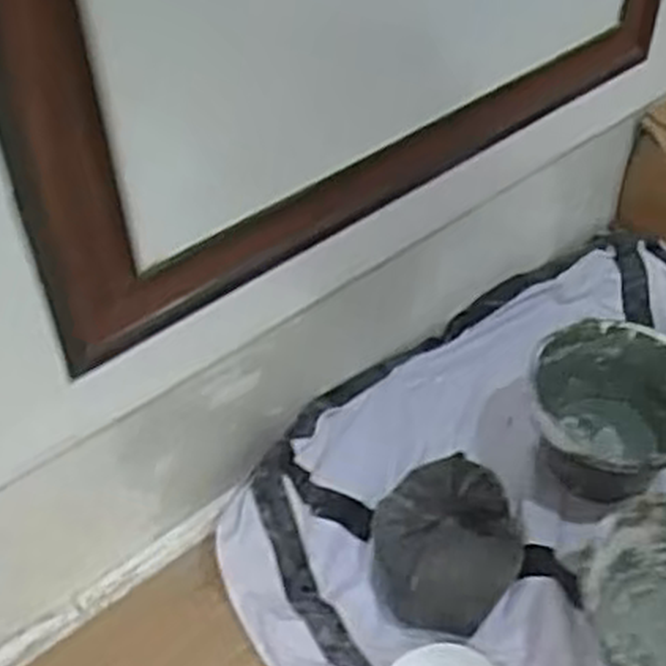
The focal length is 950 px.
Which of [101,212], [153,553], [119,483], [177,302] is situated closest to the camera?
[101,212]

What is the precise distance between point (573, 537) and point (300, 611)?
0.383 metres

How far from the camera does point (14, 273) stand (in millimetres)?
921

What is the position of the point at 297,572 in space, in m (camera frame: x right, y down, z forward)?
(-0.045, 0.310, 1.287)

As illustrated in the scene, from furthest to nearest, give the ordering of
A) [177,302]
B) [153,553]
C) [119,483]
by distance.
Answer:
[153,553] > [119,483] > [177,302]

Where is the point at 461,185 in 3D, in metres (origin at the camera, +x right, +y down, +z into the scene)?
(0.183, -0.210, 1.329)

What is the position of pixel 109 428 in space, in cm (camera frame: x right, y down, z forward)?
(-25.9, 10.9, 114.1)

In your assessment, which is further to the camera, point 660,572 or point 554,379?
point 554,379

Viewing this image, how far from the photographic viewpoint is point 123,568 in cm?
133.2

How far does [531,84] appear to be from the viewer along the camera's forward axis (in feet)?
4.215

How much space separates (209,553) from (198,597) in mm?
60

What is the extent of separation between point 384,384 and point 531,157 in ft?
1.343

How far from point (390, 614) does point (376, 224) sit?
0.500 metres

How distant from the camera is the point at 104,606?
4.333 ft

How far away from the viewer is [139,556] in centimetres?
133.9

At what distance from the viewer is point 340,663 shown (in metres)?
1.222

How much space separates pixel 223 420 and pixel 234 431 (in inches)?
1.62

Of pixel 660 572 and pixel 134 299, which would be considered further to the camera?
pixel 660 572

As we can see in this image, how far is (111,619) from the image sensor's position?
1279mm

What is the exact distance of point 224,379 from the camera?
1.244 meters

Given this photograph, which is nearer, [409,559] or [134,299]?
[134,299]

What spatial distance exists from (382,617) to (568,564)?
0.255 meters

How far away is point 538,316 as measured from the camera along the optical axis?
5.130 ft
